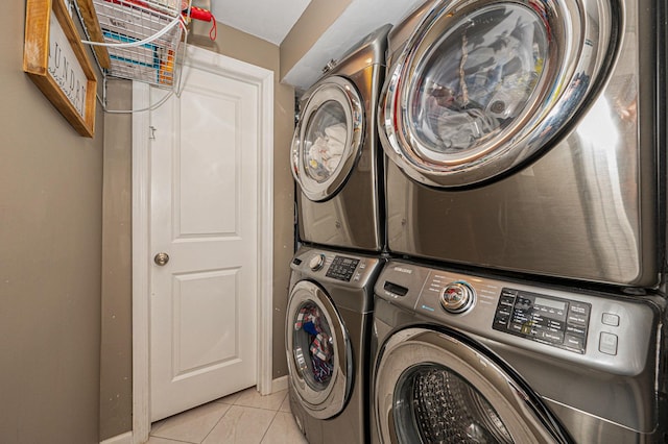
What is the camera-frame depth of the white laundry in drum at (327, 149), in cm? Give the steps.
Opposite edges: (343, 123), (312, 170)
Actual size parallel to the image plane ≈ 29.7 cm
Apparent size = √((343 - 312)² + (170 - 123)²) = 56 px
Focal length ≈ 280 px
Depth = focal length · actual size / apparent size = 280 · 29.7 / 56 = 148.5 cm
